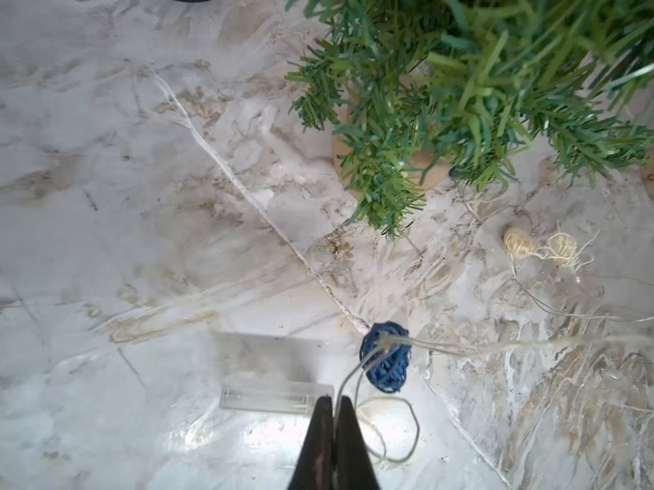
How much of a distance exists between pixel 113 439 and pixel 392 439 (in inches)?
8.96

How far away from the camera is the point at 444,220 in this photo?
29.9 centimetres

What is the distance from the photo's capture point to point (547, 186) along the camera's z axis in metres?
0.34

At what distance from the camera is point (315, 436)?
0.07 metres

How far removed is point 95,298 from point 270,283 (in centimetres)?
13.1

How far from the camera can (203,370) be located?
0.22m

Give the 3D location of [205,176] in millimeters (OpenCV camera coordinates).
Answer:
(-106, -56, 248)

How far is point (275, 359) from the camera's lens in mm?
238

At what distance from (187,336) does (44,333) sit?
9.5 cm

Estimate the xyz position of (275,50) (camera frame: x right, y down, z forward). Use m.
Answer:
(-0.051, -0.182, 0.283)

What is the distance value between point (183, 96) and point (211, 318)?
7.30 inches

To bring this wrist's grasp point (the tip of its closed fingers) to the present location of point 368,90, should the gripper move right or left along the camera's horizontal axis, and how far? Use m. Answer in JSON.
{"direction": "right", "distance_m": 0.019}

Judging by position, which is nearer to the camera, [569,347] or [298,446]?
[298,446]

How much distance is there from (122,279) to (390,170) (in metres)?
0.22

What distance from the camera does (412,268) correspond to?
28.1cm

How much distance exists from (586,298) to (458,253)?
0.19 metres

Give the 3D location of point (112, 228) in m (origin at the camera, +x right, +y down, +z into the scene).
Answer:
(-0.170, -0.012, 0.226)

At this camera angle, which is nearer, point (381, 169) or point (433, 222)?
point (381, 169)

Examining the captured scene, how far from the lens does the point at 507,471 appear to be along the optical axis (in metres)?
0.27

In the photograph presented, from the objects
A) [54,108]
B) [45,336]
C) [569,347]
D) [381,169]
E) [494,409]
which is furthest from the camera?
[569,347]

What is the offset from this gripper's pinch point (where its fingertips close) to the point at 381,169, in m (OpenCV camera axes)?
(0.033, -0.101, 0.092)

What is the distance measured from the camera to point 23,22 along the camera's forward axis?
0.770ft

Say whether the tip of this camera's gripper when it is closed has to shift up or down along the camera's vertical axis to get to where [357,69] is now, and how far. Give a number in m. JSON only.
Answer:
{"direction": "up", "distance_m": 0.139}

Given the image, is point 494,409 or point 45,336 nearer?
point 45,336

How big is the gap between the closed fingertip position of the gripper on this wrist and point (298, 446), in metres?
0.18

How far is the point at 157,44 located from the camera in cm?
25.7

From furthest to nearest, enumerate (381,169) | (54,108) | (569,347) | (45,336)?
(569,347)
(54,108)
(45,336)
(381,169)
